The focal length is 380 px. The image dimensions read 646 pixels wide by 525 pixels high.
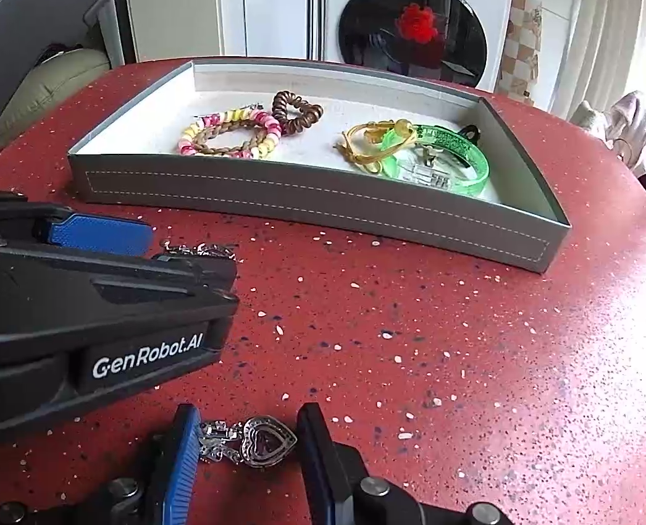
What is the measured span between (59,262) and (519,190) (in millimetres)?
266

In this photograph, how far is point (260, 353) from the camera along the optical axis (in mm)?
143

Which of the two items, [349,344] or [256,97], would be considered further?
[256,97]

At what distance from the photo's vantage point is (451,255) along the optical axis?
0.653 feet

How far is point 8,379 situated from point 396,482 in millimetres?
118

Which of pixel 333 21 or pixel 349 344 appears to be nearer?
pixel 349 344

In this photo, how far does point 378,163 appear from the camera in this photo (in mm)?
233

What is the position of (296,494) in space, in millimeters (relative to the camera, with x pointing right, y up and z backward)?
(-6, -74, -105)

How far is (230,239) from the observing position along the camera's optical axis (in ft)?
0.62

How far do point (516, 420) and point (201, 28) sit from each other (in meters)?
1.06

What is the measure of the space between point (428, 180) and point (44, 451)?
237mm

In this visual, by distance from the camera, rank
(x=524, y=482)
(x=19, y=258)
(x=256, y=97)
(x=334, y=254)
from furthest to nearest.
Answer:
(x=256, y=97)
(x=334, y=254)
(x=524, y=482)
(x=19, y=258)

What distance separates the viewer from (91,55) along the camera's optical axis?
2.773ft

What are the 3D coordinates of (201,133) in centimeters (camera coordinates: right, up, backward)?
(-8.2, 9.4, -25.0)

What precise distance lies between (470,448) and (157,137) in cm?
28.7

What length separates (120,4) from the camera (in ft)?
2.53

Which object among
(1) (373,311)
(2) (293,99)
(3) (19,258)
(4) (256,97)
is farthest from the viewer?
(4) (256,97)

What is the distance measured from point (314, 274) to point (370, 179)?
0.05 m

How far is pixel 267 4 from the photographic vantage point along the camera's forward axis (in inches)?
41.19

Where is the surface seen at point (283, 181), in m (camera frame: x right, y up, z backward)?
(-0.018, 0.040, -0.183)

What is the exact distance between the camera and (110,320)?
54mm

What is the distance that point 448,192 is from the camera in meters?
0.17

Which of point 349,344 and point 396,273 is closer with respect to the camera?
point 349,344
